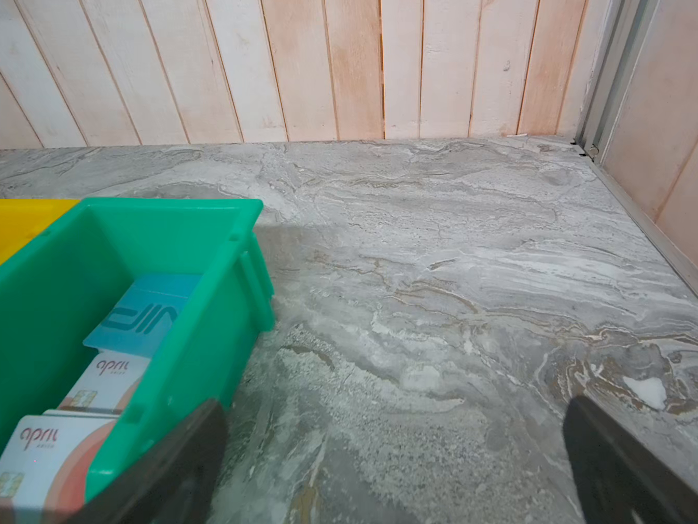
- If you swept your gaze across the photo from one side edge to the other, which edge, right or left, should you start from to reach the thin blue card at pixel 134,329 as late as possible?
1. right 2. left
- 1. right
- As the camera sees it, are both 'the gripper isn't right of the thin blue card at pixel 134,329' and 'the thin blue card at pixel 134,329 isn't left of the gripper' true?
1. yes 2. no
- 2. no
